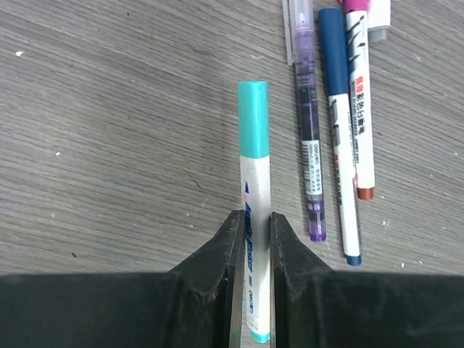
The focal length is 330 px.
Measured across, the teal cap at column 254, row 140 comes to 1.2 centimetres.
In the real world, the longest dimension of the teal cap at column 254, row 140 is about 2.9 centimetres.
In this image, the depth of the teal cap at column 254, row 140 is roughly 13.1 centimetres.
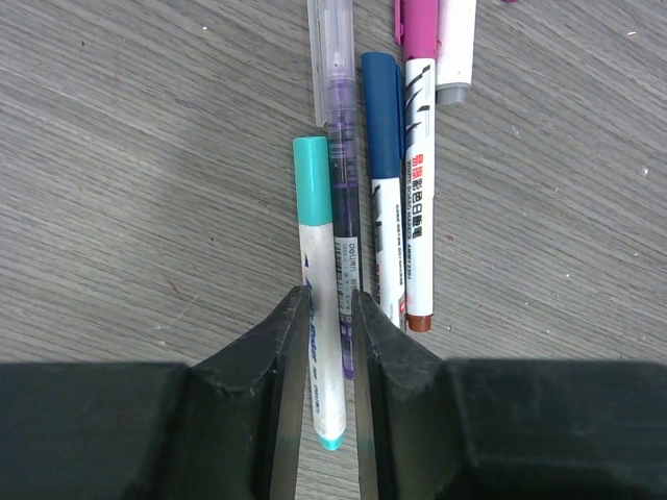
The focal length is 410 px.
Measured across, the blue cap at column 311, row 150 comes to 1.2 centimetres.
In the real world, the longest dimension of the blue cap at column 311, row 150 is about 3.0 centimetres.
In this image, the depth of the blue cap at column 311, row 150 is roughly 13.5 centimetres.
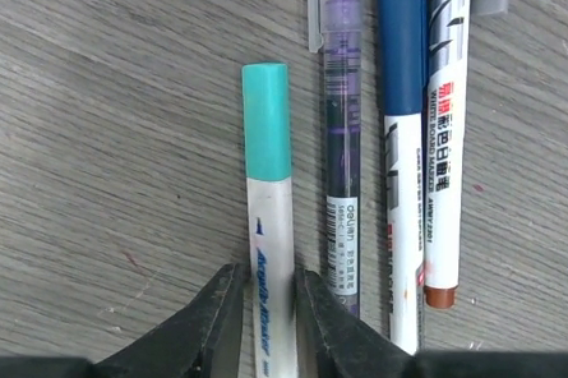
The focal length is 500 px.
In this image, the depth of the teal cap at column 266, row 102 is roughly 12.7 centimetres.
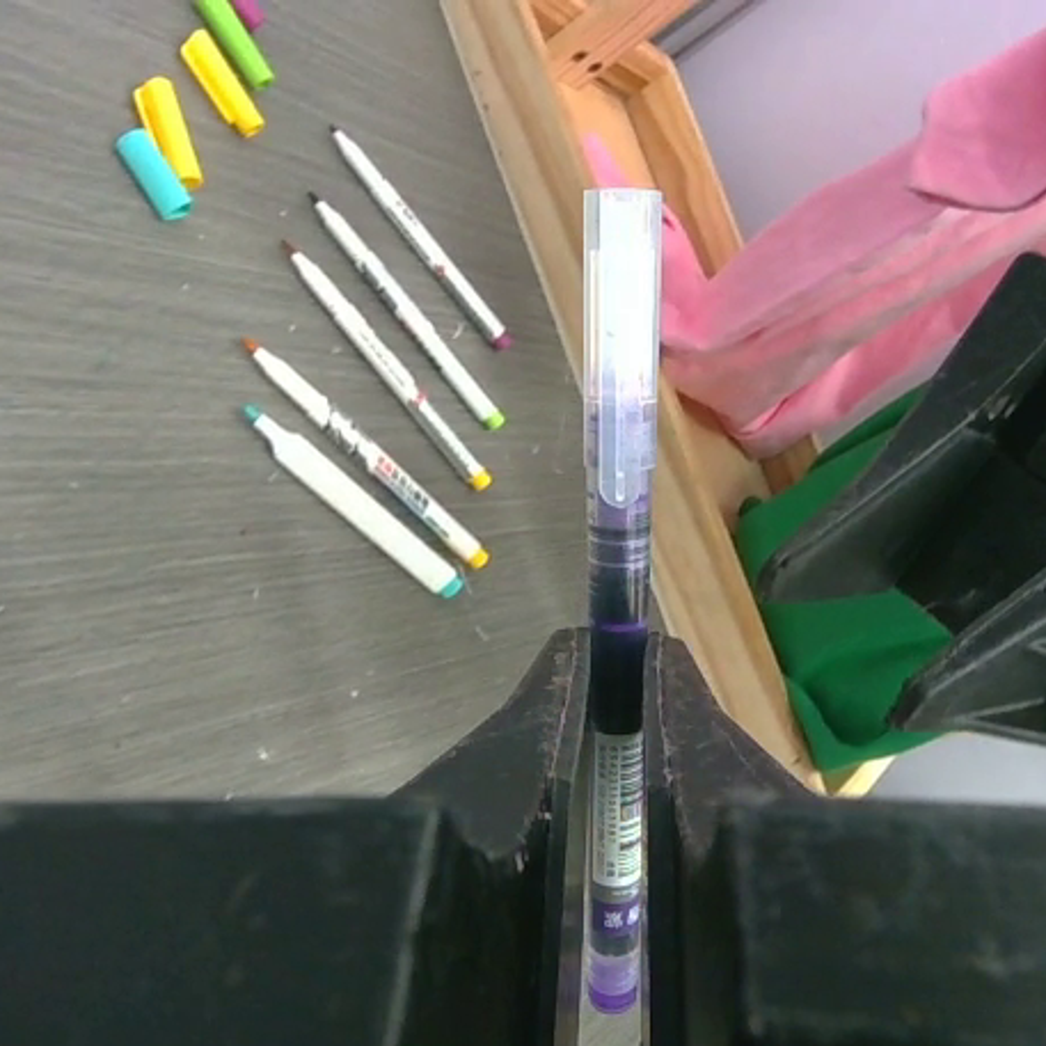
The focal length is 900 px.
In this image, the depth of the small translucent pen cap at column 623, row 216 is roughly 12.0 centimetres.
